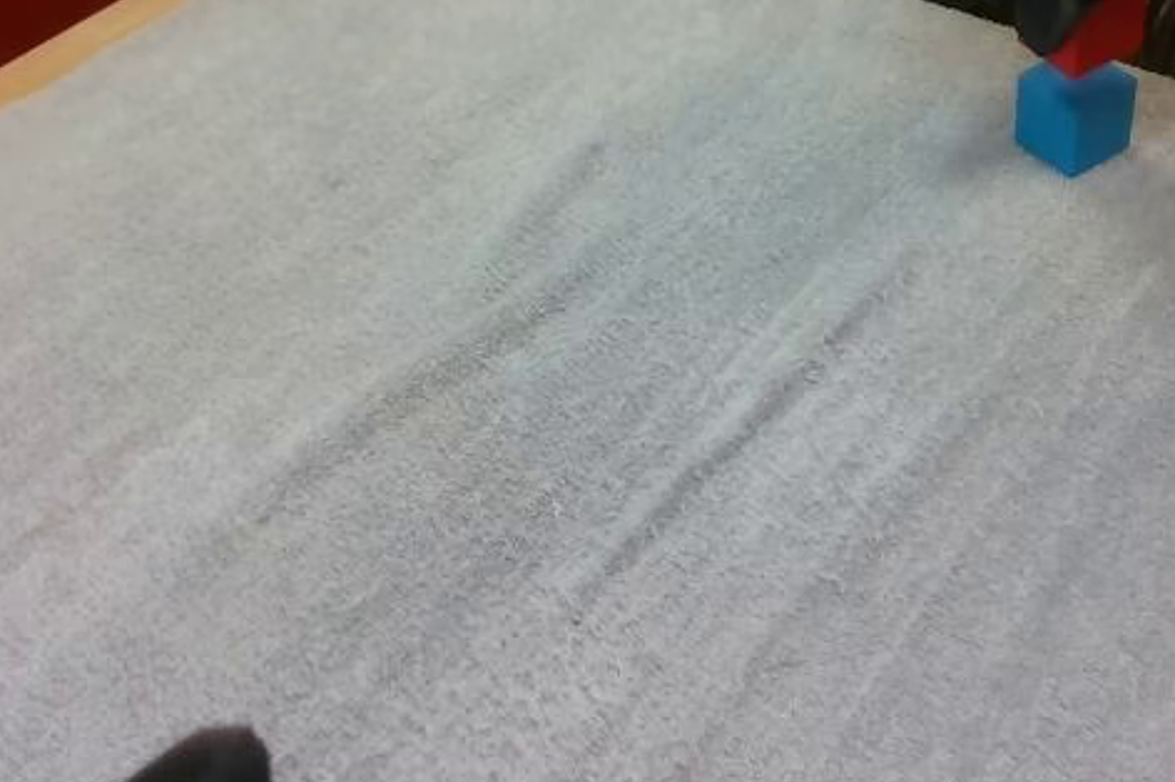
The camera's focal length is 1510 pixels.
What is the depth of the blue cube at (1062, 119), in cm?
71.0
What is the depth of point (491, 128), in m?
0.779
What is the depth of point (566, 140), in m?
0.769
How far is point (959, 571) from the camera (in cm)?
55.1
